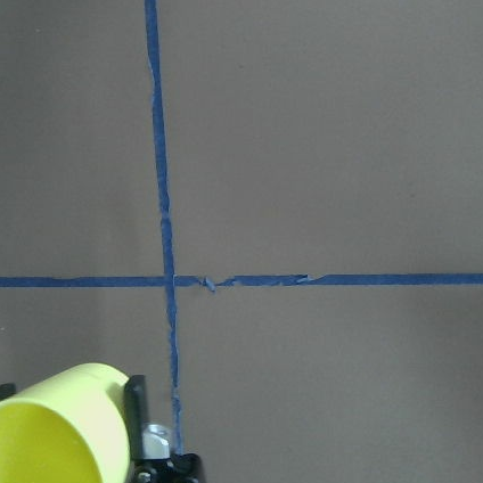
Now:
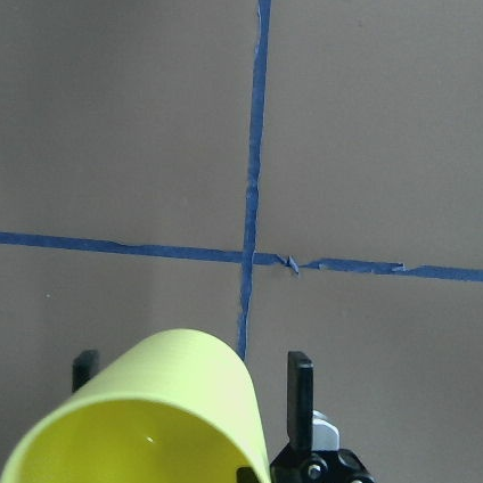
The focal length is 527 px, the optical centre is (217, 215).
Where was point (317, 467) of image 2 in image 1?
[145, 474]
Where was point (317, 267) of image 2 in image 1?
[231, 284]
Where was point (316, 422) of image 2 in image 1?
[146, 436]
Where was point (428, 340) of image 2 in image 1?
[339, 341]
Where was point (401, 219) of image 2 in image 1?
[300, 235]
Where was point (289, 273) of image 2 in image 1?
[207, 292]
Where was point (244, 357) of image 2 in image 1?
[177, 369]
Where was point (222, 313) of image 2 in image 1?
[154, 332]
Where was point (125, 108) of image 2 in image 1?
[47, 160]
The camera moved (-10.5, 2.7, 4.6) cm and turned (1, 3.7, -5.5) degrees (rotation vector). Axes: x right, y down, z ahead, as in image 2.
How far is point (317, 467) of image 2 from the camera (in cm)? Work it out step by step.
Match in image 1: (145, 474)
Lens distortion: small
Without the rotation = (145, 474) rotated by (-1, -3.7, 5.5) degrees = (84, 479)
Disparity in x = 84 - 317 = -233 px
Pixels from centre = 84 - 217 = -133 px
Depth = (focal length * move right - pixels from centre * move ahead) / disparity = (527 * (-10.5) - (-133) * 4.6) / (-233) = (-5533.5 - (-611.8)) / (-233) = -4921.7 / (-233) = 21.1 cm
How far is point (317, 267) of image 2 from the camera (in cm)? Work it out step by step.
Match in image 1: (231, 284)
Lens distortion: small
Without the rotation = (231, 284) rotated by (-1, -3.7, 5.5) degrees = (190, 293)
Disparity in x = 190 - 317 = -127 px
Pixels from centre = 190 - 217 = -27 px
Depth = (focal length * move right - pixels from centre * move ahead) / disparity = (527 * (-10.5) - (-27) * 4.6) / (-127) = (-5533.5 - (-124.2)) / (-127) = -5409.3 / (-127) = 42.6 cm
